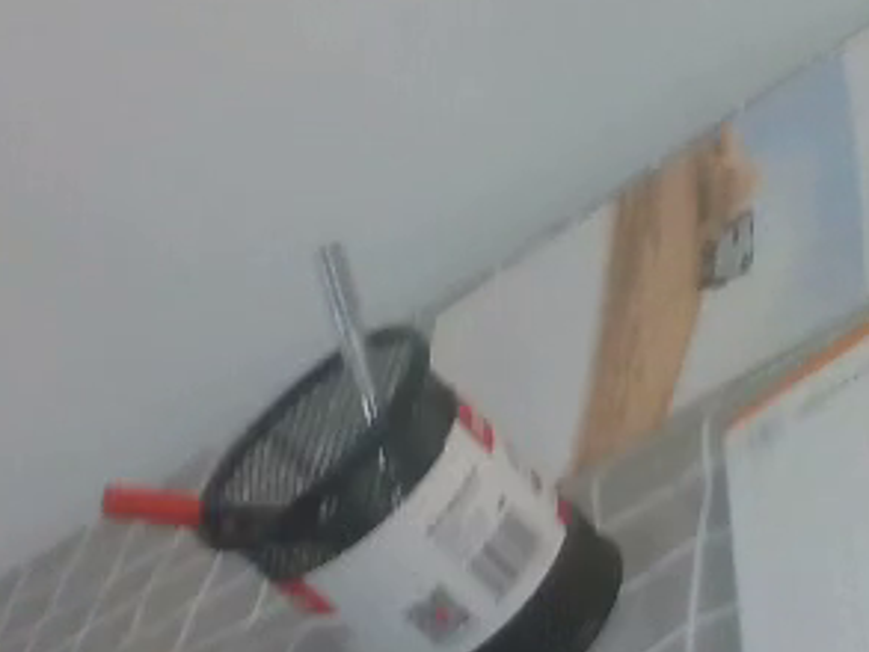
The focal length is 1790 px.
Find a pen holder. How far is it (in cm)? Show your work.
Position in the image: (401, 534)
Edge pixels: (339, 616), (505, 451)
Size in the image = √((505 − 339)² + (616 − 451)²) = 234 px
Real size ≈ 6.8 cm
Distance from the camera = focal length × real size / size in the image = 1790 × 6.8 / 234 = 52.0 cm
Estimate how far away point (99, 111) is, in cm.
81.0
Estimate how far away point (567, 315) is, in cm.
73.2
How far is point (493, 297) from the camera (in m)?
0.80
